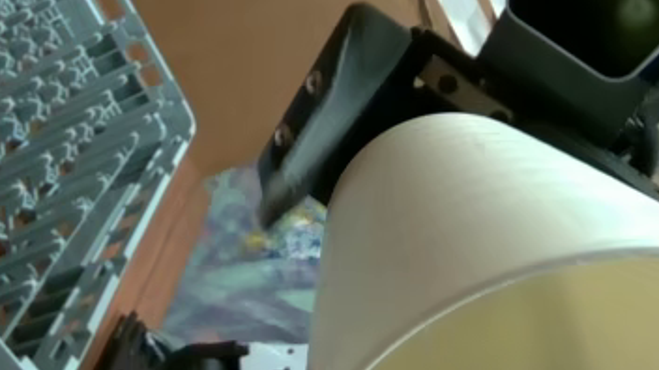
* **the point at 190,283 observed depth (centimeters):** 112.6
* **the point at 386,38 observed depth (centimeters):** 17.8
* **the point at 635,21 observed depth (centimeters):** 16.7
* **the point at 470,159 observed depth (centimeters):** 10.4
* **the point at 439,137 observed depth (centimeters):** 12.2
* **the point at 210,185 observed depth (centimeters):** 104.0
